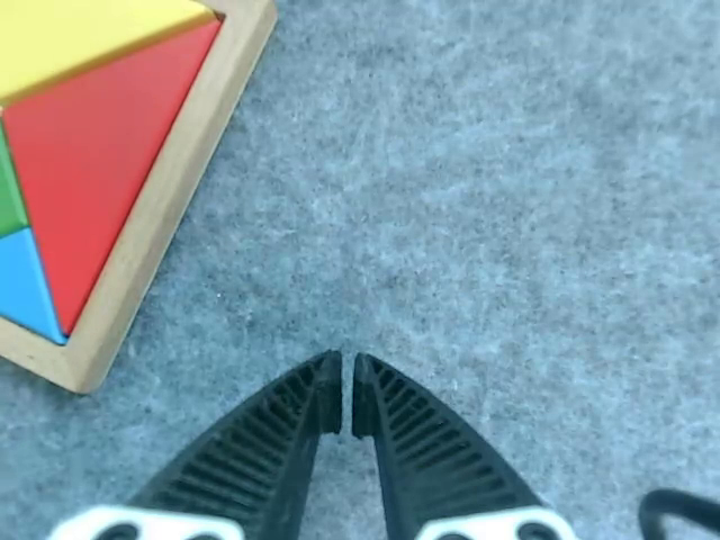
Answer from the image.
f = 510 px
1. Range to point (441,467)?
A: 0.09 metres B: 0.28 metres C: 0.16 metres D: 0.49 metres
A
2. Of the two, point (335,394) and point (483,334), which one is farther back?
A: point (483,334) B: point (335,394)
A
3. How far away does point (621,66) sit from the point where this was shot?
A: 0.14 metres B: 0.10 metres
A
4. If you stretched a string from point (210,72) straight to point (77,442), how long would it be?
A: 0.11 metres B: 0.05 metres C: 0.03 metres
A
